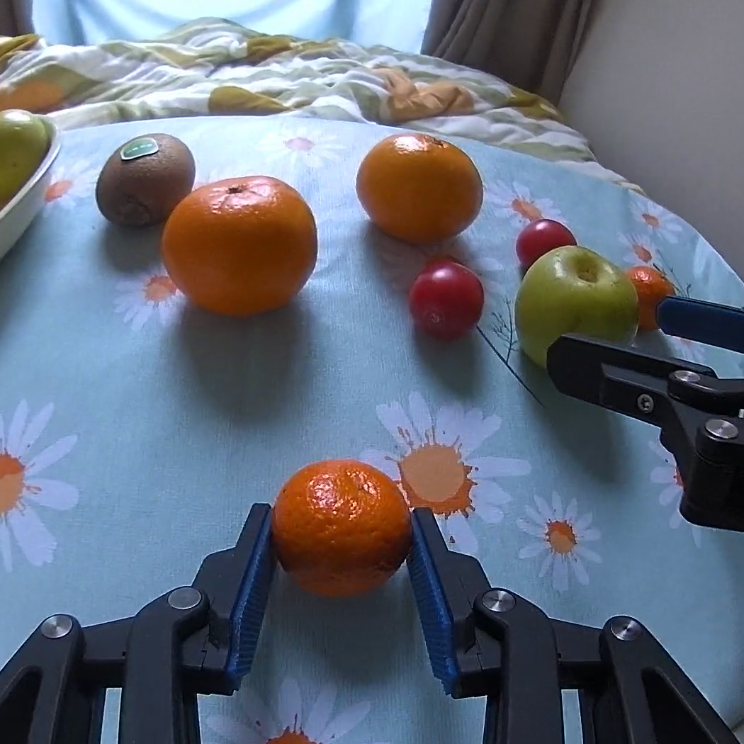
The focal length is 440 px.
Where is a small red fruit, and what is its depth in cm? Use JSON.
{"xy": [446, 294], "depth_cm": 15.4}
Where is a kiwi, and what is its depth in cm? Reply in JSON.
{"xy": [147, 176], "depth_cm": 15.8}
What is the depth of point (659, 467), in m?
0.156
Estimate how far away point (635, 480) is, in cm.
15.1
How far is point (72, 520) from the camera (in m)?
0.117
